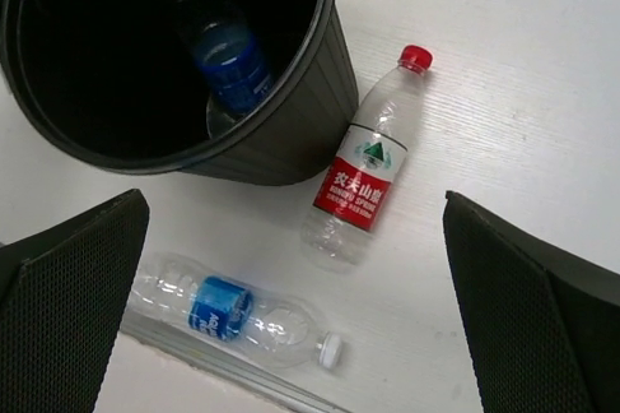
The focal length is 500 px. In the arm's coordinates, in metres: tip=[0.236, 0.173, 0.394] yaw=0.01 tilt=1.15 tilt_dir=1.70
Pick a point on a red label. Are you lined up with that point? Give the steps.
Red label: at (353, 195)
Where the gripper would land, going straight down: (406, 249)
Gap right in the image ≈ -0.043 m
Gap up in the image ≈ 0.048 m
Image right, in the arm's axes = (cos(yaw), sin(yaw)) = (cos(0.01), sin(0.01)) = (1.000, 0.010)
Image up, in the arm's axes = (-sin(yaw), cos(yaw)) = (-0.010, 1.000)
Move = gap right × image right + gap up × image up = -0.043 × (1.000, 0.010) + 0.048 × (-0.010, 1.000) = (-0.043, 0.048) m
Target = tip + move = (0.236, 0.173) + (-0.043, 0.048) = (0.193, 0.221) m
Distance to move = √((-0.043)² + 0.048²) = 0.064 m
Lined up (within 0.02 m)? 0.064 ≥ 0.02, so no
